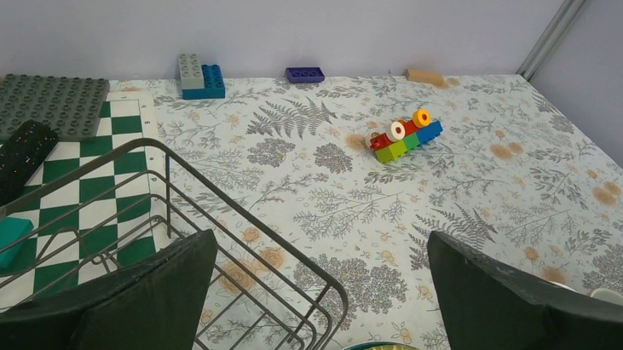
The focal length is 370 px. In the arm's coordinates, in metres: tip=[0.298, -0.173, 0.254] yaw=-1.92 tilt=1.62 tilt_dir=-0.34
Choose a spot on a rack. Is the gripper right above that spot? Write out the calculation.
Rack: pixel (265, 307)
Spot straight below the gripper: below the picture
Error right in the picture ~ -0.009 m
Error up in the picture ~ 0.081 m
Picture right, in the arm's axes = (cos(yaw), sin(yaw)) = (cos(-1.92), sin(-1.92)) = (-0.342, -0.940)
Picture up, in the arm's axes = (-sin(yaw), cos(yaw)) = (0.940, -0.342)
Move = error right * picture right + error up * picture up = -0.009 * (-0.342, -0.940) + 0.081 * (0.940, -0.342) = (0.079, -0.019) m
New position = tip + move = (0.298, -0.173) + (0.079, -0.019) = (0.377, -0.192) m
Distance to move = sqrt(0.079**2 + (-0.019)**2) = 0.081 m
Lined up (within 0.02 m)? 0.081 >= 0.02, so no
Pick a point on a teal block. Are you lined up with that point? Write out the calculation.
Teal block: pixel (12, 227)
Spot straight below the gripper: below the picture
Error right in the picture ~ -0.269 m
Error up in the picture ~ 0.133 m
Picture right, in the arm's axes = (cos(yaw), sin(yaw)) = (cos(-1.92), sin(-1.92)) = (-0.342, -0.940)
Picture up, in the arm's axes = (-sin(yaw), cos(yaw)) = (0.940, -0.342)
Move = error right * picture right + error up * picture up = -0.269 * (-0.342, -0.940) + 0.133 * (0.940, -0.342) = (0.217, 0.207) m
New position = tip + move = (0.298, -0.173) + (0.217, 0.207) = (0.515, 0.034) m
Distance to move = sqrt(0.217**2 + 0.207**2) = 0.300 m
Lined up (within 0.02 m)? 0.300 >= 0.02, so no
